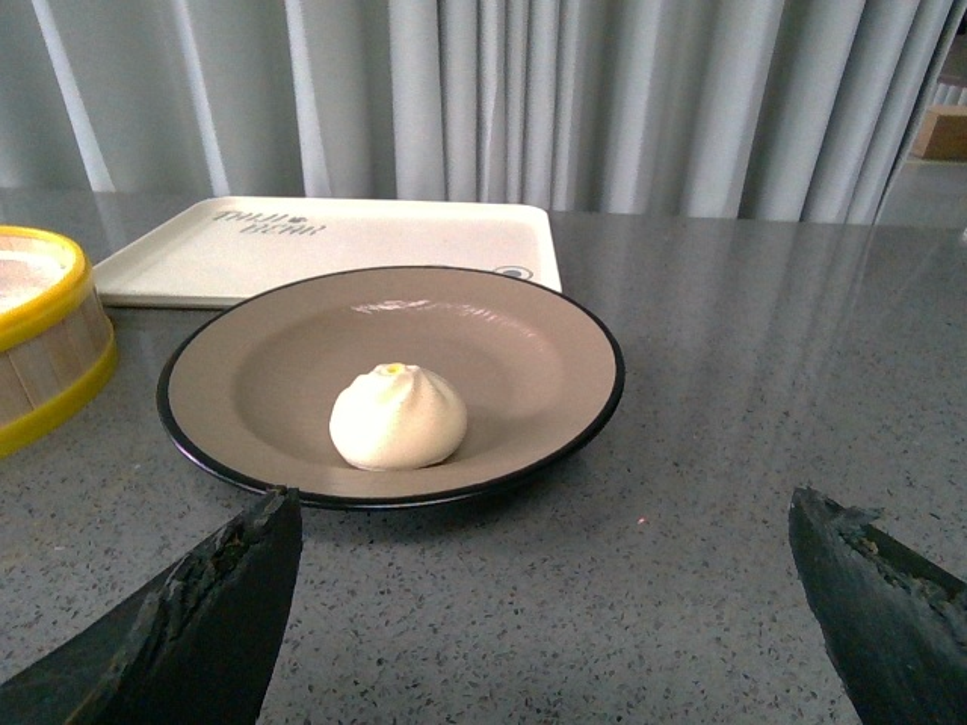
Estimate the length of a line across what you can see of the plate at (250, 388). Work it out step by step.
Actual size: about 21.3 cm
Opposite edges: (157, 400), (623, 374)
Apparent size = sqrt((623 - 157)^2 + (400 - 374)^2) = 467 px
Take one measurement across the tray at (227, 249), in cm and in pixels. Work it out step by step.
Actual size: about 41.0 cm
Opposite edges: (109, 257), (550, 236)
Apparent size = sqrt((550 - 109)^2 + (257 - 236)^2) = 441 px
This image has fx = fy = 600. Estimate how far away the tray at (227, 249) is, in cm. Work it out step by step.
Depth = focal length * actual size / apparent size = 600 * 41.0 / 441 = 55.8 cm
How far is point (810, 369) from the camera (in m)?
0.395
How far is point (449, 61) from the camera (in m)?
0.625
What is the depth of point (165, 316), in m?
0.455
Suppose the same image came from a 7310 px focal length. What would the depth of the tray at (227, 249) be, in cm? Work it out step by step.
Depth = focal length * actual size / apparent size = 7310 * 41.0 / 441 = 679.6 cm
